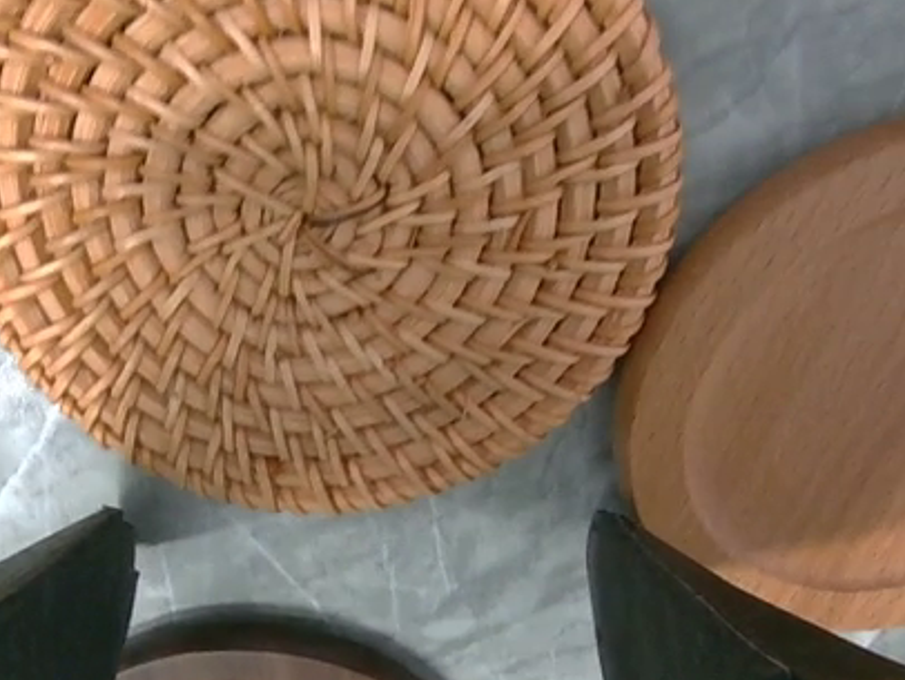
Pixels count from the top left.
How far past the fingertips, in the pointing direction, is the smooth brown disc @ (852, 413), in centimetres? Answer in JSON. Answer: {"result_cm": 0.6}
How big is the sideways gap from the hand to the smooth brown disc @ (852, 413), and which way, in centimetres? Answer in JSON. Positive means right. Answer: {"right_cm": 7.6}
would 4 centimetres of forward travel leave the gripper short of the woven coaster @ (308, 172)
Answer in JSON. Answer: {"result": false}
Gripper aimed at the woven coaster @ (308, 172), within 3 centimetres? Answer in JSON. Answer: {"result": false}
